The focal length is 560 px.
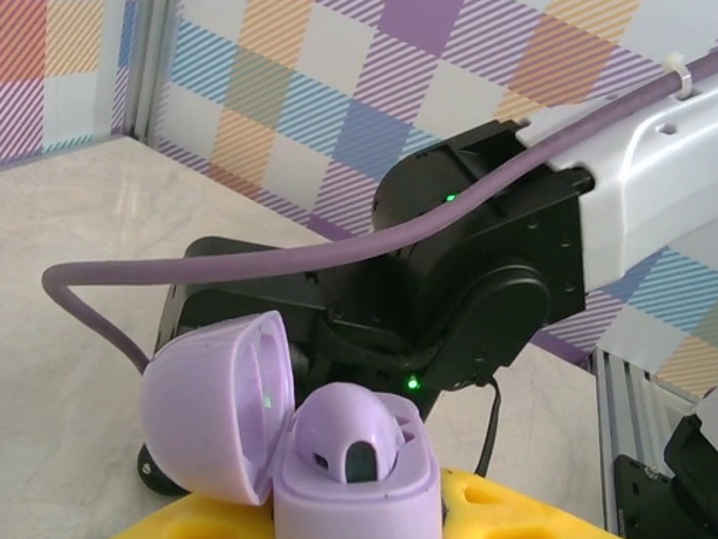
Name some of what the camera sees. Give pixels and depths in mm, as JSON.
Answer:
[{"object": "lavender charging case", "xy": [355, 519], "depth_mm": 61}]

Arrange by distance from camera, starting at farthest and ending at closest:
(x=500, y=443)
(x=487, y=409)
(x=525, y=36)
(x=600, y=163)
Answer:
(x=525, y=36) → (x=487, y=409) → (x=500, y=443) → (x=600, y=163)

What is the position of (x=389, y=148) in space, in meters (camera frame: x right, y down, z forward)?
(0.041, -0.161, 0.751)

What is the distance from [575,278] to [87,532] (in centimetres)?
31.4

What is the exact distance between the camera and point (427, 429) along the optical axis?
507mm

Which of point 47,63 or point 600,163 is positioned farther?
point 47,63

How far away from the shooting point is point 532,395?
61.1 centimetres

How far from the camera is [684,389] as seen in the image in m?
0.74

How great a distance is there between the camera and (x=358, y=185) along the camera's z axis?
785 mm

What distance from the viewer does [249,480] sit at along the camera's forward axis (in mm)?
69

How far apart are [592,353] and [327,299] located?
64.7cm

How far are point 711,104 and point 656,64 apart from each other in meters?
0.49

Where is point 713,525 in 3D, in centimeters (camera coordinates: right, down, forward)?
(27.1, 19.6, 41.3)

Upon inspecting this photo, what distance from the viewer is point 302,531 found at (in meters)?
0.06

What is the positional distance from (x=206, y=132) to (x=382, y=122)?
0.27 metres

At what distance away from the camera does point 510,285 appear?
181 mm

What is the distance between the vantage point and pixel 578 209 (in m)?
0.19

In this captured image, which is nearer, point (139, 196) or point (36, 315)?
point (36, 315)
